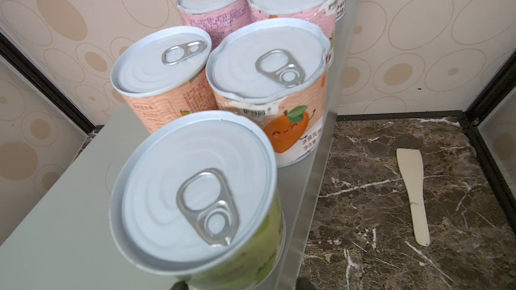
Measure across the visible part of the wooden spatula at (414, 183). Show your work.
Physical size ≈ 21.0 cm
Endpoints: (407, 148), (427, 245)
Size in pixels = √((427 − 407)² + (245 − 148)²) = 99 px
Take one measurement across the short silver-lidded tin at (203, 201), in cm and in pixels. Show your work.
Physical size ≈ 7.1 cm
Endpoints: (174, 276), (238, 116)
Size in pixels = √((238 − 174)² + (276 − 116)²) = 172 px
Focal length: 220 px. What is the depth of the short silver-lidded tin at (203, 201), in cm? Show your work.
Depth = focal length × physical size / size in pixels = 220 × 7.1 / 172 = 9.1 cm
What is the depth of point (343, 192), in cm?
51.1
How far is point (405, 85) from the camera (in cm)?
55.8
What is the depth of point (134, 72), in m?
0.161
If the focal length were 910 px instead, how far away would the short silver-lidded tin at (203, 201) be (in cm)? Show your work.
Depth = focal length × physical size / size in pixels = 910 × 7.1 / 172 = 37.6 cm
